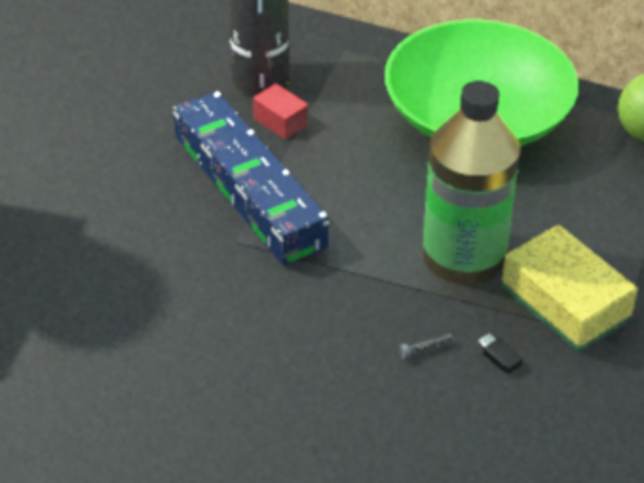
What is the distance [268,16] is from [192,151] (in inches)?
5.30

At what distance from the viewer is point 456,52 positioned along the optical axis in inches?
57.14

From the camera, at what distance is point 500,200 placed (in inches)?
47.57

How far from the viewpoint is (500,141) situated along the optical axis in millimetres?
1182

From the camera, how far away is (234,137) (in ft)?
4.390

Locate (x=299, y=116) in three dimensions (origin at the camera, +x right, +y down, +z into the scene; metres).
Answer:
(-0.020, -0.110, 1.390)

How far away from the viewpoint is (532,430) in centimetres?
115.7

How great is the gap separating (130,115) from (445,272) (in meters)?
0.341

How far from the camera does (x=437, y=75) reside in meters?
1.442

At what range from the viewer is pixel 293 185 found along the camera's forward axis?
129.6cm

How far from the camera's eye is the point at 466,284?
1.264 m

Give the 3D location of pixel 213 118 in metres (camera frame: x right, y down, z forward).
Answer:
(-0.093, -0.105, 1.356)

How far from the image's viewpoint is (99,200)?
1.334 metres

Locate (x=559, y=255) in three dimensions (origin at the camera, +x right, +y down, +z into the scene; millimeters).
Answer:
(189, 11, 1236)
